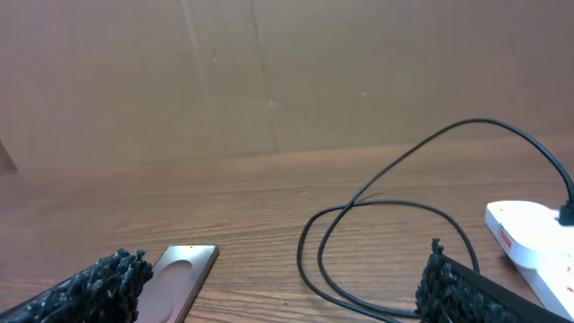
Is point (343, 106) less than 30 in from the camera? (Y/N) Y
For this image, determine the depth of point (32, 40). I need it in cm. The camera is 67.4 cm from point (32, 40).
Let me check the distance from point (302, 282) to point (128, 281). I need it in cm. About 26.4 cm.
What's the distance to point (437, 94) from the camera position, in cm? About 54.6 cm from the camera.
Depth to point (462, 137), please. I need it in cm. Somewhere near 56.2 cm.
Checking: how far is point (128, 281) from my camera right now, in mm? I'd say 86 mm.
